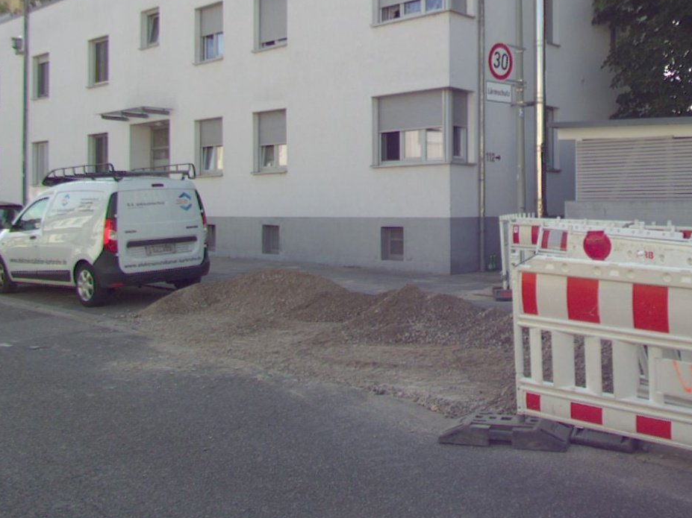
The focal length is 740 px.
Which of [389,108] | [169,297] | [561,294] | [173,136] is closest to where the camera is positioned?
[561,294]

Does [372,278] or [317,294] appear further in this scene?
[372,278]

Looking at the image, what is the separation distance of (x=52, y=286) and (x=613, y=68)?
13230 millimetres

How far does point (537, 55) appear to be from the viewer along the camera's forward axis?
1392 cm

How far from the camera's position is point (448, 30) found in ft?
42.9

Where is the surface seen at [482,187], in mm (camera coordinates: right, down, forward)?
(2572, -1296, 13736)

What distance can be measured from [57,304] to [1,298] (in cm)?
135

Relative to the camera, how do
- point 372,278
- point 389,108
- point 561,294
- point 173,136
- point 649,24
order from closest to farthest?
point 561,294 → point 372,278 → point 389,108 → point 649,24 → point 173,136

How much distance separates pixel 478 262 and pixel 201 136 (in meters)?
8.50

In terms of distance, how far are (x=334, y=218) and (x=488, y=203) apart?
3271 mm

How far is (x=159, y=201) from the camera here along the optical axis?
11.2 metres

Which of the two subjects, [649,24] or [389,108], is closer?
[389,108]

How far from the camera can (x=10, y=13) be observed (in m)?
30.0

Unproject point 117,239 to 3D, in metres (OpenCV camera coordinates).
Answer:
(-3.04, -0.28, 10.77)

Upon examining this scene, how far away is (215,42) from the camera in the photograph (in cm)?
1864

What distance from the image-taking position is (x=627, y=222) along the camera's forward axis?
1049 cm

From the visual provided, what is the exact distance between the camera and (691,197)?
10.2m

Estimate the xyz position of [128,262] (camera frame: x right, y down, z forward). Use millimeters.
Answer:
(-2921, 20, 10885)

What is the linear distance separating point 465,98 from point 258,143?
5598 millimetres

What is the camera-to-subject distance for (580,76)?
16.4m

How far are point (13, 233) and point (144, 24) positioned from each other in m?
10.1

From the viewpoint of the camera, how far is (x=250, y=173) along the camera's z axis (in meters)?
17.5
